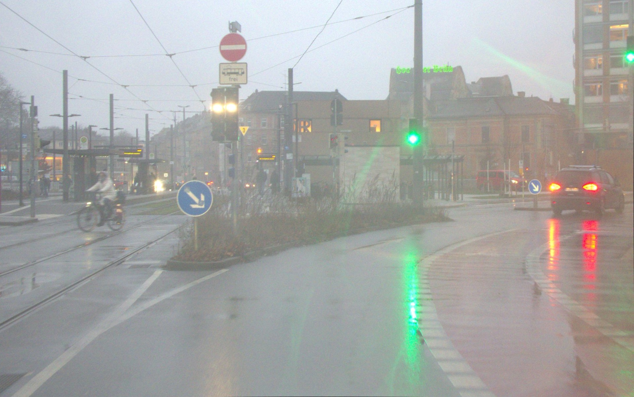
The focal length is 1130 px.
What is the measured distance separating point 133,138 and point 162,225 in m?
1.51

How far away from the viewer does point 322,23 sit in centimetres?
1883

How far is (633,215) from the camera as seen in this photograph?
44683mm

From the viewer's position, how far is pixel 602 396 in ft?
27.3

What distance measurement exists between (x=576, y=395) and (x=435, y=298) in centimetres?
679

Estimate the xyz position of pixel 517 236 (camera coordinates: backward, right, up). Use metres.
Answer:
(-45.75, 8.20, -1.69)

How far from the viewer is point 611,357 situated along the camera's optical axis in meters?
10.2

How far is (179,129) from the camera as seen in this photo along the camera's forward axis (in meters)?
18.8

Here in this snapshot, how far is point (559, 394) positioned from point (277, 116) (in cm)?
1107

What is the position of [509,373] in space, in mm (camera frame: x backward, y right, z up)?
(-9361, 1613, -1466)

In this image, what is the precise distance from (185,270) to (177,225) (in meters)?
0.76

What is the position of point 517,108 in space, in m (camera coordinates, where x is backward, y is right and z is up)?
(-45.55, 8.16, 3.42)

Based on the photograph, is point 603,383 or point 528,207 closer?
point 603,383

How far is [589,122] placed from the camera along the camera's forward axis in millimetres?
45295

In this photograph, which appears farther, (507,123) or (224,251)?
(507,123)

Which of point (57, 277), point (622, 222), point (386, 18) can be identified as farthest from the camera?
point (622, 222)

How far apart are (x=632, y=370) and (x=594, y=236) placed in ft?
105

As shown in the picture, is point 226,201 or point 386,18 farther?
point 386,18

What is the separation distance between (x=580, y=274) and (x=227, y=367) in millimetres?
28986

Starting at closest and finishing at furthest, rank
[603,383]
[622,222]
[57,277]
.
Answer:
[603,383] < [57,277] < [622,222]

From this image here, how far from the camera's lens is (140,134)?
1879 cm

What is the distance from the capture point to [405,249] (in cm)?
1900

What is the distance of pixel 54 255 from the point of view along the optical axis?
1857cm
